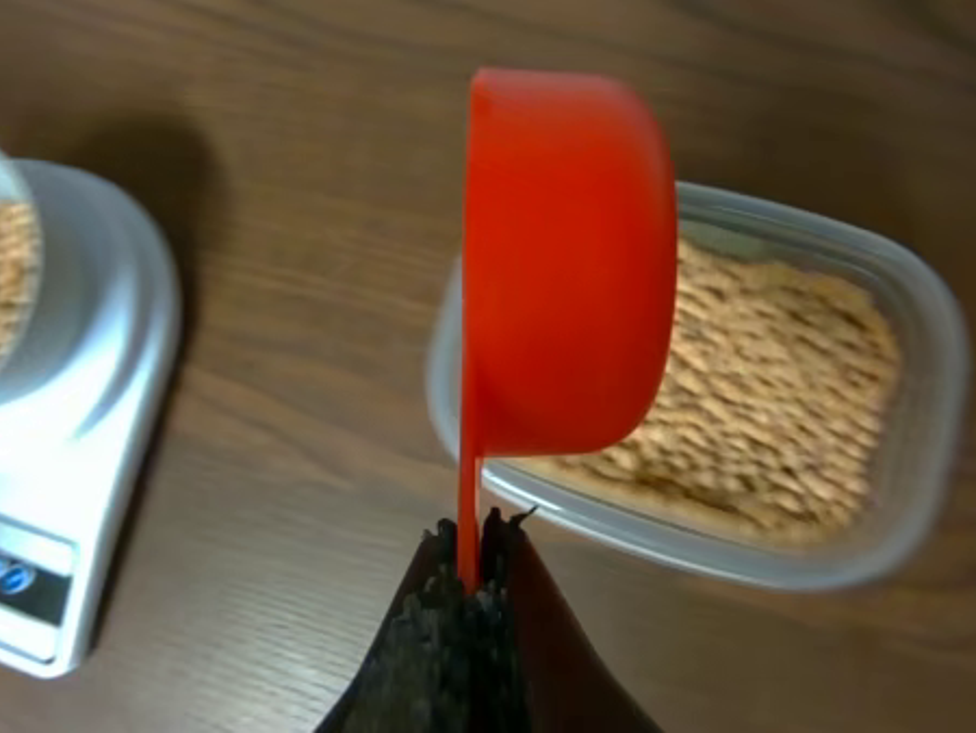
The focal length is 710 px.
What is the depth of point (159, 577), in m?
0.320
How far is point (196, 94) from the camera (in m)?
0.357
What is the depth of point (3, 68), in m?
0.381
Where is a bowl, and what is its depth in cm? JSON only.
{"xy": [753, 230], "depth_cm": 23.8}
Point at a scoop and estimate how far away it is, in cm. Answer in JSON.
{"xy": [571, 248], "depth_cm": 9.1}
